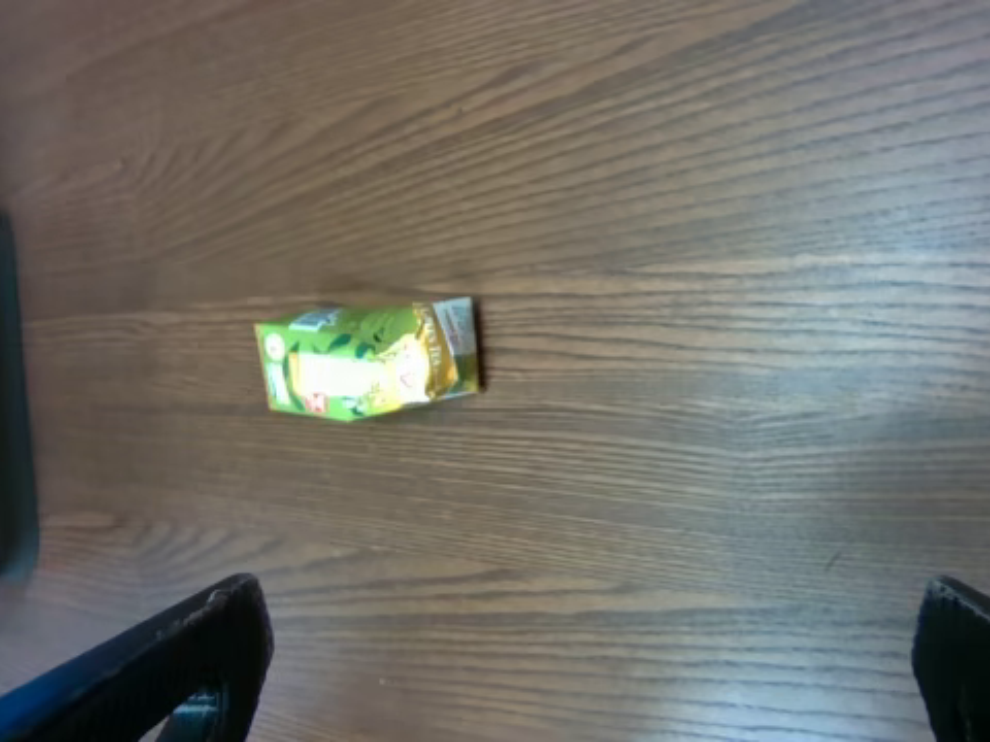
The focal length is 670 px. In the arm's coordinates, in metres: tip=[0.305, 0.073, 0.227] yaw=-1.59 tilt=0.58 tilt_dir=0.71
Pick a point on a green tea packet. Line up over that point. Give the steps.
Green tea packet: pixel (357, 361)
Spot straight below the gripper: (791, 441)
Gap right in the picture: about -0.220 m
Gap up in the picture: about 0.035 m
Picture right, in the arm's axes = (cos(yaw), sin(yaw)) = (cos(-1.59), sin(-1.59)) = (-0.019, -1.000)
Picture up, in the arm's axes = (-sin(yaw), cos(yaw)) = (1.000, -0.019)
Move = gap right * picture right + gap up * picture up = -0.220 * (-0.019, -1.000) + 0.035 * (1.000, -0.019) = (0.039, 0.219) m
Target = tip + move = (0.305, 0.073) + (0.039, 0.219) = (0.344, 0.292) m
Distance to move = sqrt(0.039^2 + 0.219^2) = 0.222 m
Lined up before the move (within 0.02 m)? 0.222 >= 0.02, so no
